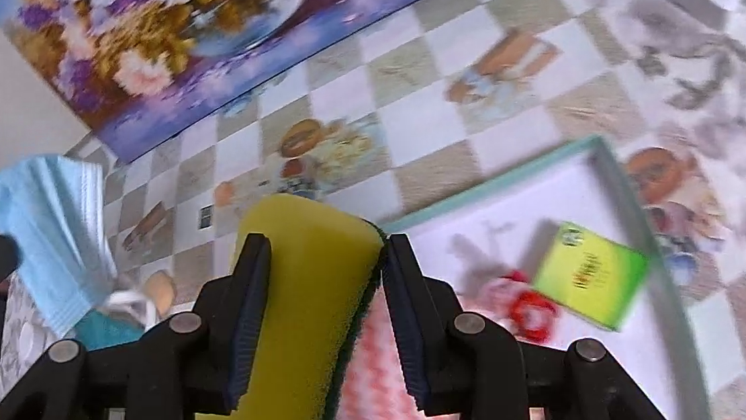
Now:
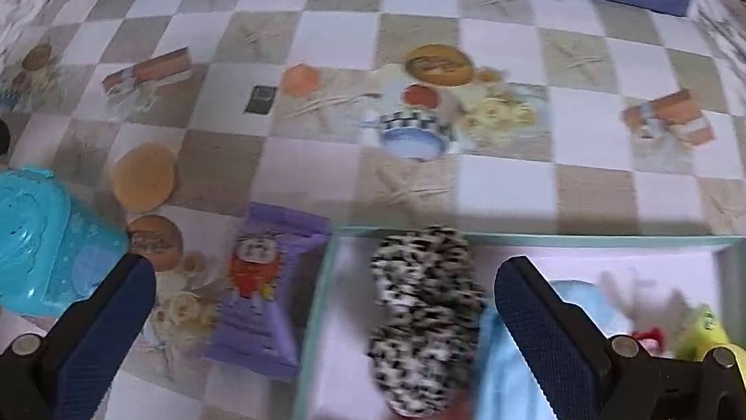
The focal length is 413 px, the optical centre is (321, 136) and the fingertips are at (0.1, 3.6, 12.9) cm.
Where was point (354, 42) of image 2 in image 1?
[248, 149]
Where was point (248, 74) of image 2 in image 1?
[196, 203]
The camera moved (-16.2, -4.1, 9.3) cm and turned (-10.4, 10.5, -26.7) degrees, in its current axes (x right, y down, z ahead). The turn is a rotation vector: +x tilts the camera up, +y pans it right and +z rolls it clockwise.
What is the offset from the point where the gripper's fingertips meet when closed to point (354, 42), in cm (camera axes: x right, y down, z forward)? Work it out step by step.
In image 1: (248, 149)
Lens distortion: small
Corrected for the turn = (248, 149) rotated by (10.4, -10.5, 26.7) degrees = (187, 20)
Parallax in x = 187 − 354 = -167 px
Pixels from centre = 187 − 321 = -134 px
Depth = (focal length × move right − pixels from centre × move ahead) ÷ parallax = (413 × (-16.2) − (-134) × 9.3) ÷ (-167) = (-6690.6 − (-1246.2)) ÷ (-167) = -5444.4 ÷ (-167) = 32.6 cm
Right of the camera ≈ 2.7 cm
Down from the camera ≈ -7.6 cm
From the fingertips = (right, down, depth) − fingertips = (2.7, -7.6, 32.6) − (0.1, 3.6, 12.9) = (2.6, -11.2, 19.7) cm
Between the fingers? no
